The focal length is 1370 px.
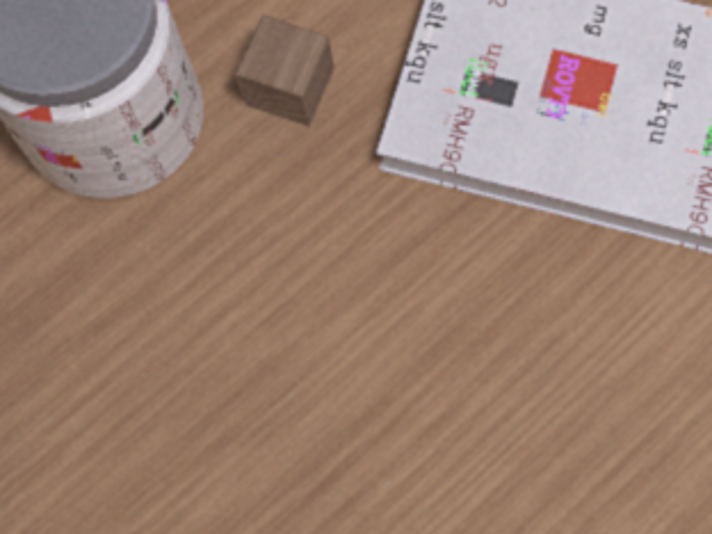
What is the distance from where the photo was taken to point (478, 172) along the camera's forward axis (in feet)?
2.091

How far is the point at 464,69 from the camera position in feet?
2.154

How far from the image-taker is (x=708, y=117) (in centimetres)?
63.9

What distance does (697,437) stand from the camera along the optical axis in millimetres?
604

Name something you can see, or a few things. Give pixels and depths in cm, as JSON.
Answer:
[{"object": "book", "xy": [583, 99], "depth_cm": 64.7}, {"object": "block", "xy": [286, 69], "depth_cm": 64.7}]

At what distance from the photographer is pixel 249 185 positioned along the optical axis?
2.178ft

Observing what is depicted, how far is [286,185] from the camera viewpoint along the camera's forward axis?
26.09 inches

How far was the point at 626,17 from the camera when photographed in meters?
0.660
